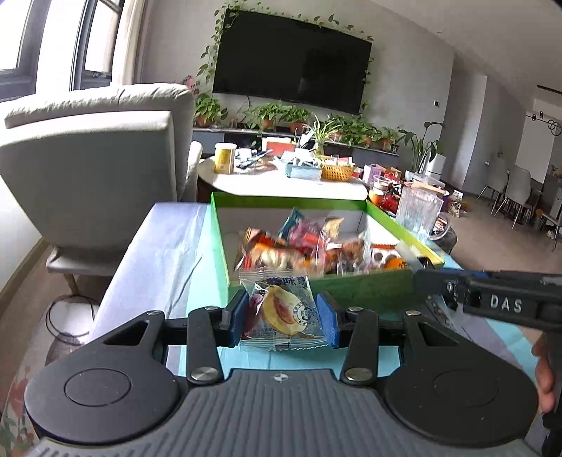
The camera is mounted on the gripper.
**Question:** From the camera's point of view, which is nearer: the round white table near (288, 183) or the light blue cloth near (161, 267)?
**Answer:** light blue cloth

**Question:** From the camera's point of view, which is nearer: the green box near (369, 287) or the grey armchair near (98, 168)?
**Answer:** green box

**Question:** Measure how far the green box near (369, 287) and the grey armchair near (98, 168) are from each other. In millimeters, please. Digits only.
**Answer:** 618

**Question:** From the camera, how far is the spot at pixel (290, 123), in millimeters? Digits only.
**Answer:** 2465

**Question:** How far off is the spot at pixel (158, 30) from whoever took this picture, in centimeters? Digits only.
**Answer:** 175.5

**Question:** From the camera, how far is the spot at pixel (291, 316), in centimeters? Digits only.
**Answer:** 14.1

